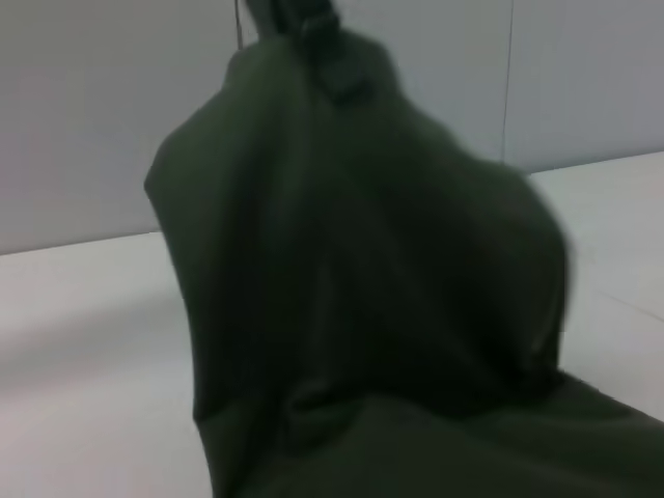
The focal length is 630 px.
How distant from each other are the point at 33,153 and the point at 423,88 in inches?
18.92

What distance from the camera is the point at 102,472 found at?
1.137ft

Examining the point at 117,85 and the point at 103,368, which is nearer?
the point at 103,368

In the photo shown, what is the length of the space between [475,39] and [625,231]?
1.104ft

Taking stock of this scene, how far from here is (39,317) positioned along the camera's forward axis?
53.3 cm

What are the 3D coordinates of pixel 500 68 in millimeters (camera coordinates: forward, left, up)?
(878, -225, 252)

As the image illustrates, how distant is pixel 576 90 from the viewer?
0.940 meters

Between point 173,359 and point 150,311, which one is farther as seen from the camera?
point 150,311

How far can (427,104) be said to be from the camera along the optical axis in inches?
33.41

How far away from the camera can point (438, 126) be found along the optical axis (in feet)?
2.833

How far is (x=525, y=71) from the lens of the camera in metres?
0.895

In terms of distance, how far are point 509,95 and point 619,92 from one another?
0.666 ft

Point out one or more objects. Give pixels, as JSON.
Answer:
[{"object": "lifted fabric", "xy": [353, 292]}]

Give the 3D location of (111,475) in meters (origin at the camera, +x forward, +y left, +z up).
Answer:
(0.344, 0.123, -0.122)

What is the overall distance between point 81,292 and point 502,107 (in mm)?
616

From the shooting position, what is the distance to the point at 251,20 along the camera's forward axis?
724 mm

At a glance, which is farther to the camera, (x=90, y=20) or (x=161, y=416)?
(x=90, y=20)

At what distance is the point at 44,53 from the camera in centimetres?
65.1
